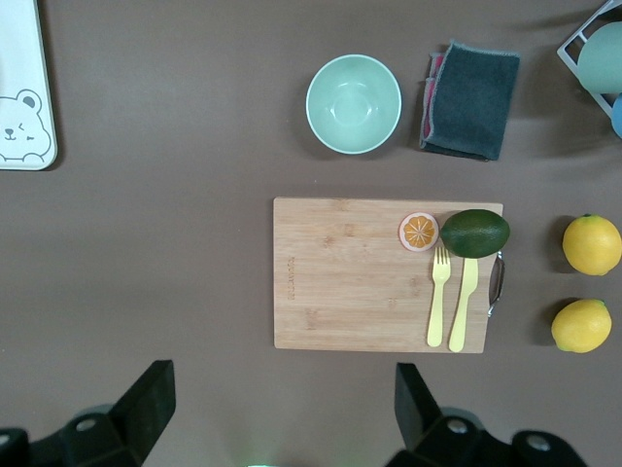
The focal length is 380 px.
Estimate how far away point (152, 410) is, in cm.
12.8
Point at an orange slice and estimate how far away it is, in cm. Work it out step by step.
Location: (420, 228)
Edge pixels: (418, 212), (418, 251)
Size in pixels = 251 - 212 = 39 px
True size ≈ 5.7 cm
Depth = focal length × true size / size in pixels = 380 × 5.7 / 39 = 55.5 cm
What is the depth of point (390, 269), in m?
0.56
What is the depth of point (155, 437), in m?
0.13
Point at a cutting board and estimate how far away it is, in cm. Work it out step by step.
Location: (353, 291)
Edge pixels: (384, 350), (387, 200)
Size in pixels = √((387 - 384)² + (350 - 200)²) = 150 px
True size ≈ 23.6 cm
Depth = focal length × true size / size in pixels = 380 × 23.6 / 150 = 59.8 cm
